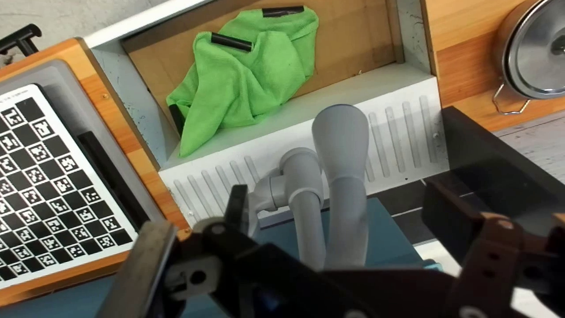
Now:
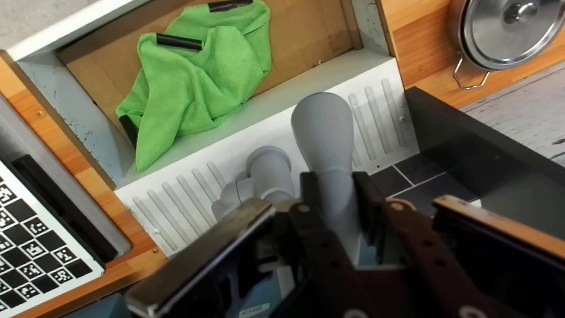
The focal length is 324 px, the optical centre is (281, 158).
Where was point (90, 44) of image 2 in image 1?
[152, 37]
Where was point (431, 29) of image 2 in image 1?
[476, 52]
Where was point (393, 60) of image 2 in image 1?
[434, 78]
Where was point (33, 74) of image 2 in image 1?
[102, 61]
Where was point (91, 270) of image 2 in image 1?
[131, 240]
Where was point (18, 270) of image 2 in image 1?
[70, 231]
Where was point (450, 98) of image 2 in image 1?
[486, 121]
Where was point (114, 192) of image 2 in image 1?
[158, 173]
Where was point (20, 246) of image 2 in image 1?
[75, 211]
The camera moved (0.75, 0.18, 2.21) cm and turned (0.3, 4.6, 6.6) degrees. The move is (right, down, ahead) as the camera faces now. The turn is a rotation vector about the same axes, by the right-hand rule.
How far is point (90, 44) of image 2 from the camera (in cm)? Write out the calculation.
Match in image 1: (152, 37)
Lens distortion: small
Without the rotation = (152, 37) rotated by (-0.3, -4.6, -6.6) degrees = (107, 52)
Disparity in x = 107 - 90 = 17 px
Pixels from centre = 107 - 281 = -174 px
Depth = (focal length * move right - pixels from centre * move ahead) / disparity = (324 * 0.75 - (-174) * 2.21) / 17 = (243 - (-384.54)) / 17 = 627.54 / 17 = 36.9 cm
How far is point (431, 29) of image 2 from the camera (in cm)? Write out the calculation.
Match in image 1: (476, 52)
Lens distortion: small
Without the rotation = (476, 52) rotated by (-0.3, -4.6, -6.6) degrees = (429, 39)
Disparity in y = 39 - 29 = 10 px
Pixels from centre = 39 - 158 = -119 px
Depth = (focal length * move down - pixels from centre * move ahead) / disparity = (324 * 0.18 - (-119) * 2.21) / 10 = (58.32 - (-262.99)) / 10 = 321.31 / 10 = 32.1 cm
